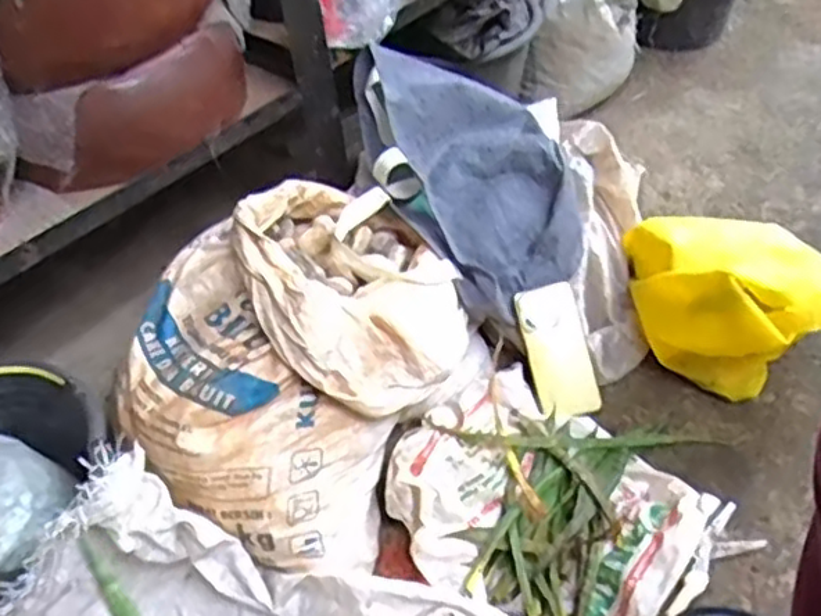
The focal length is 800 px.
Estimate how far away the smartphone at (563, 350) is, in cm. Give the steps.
Opposite edges: (542, 287), (575, 415)
Physical size across the line of sight ≈ 17.1 cm
Size in the image = sqrt((575 - 542)^2 + (415 - 287)^2) = 132 px
Distance from the camera = focal length * physical size / size in the image = 800 * 17.1 / 132 = 103.6 cm
